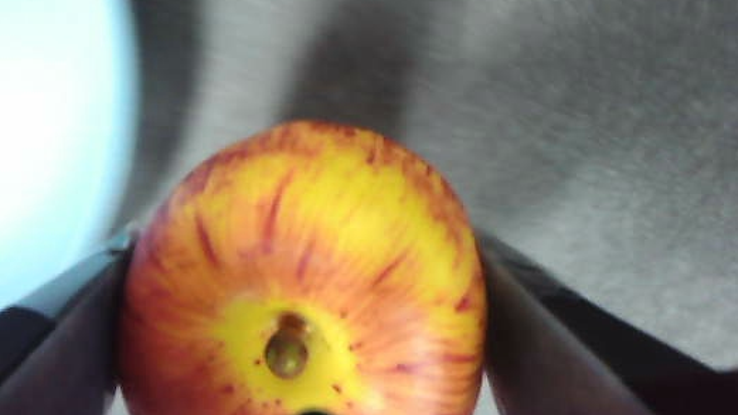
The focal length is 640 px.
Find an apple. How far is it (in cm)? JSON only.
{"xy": [303, 278], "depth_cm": 9.8}
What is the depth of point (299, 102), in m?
0.17
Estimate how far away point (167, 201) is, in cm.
11.0
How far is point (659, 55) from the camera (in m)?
0.16
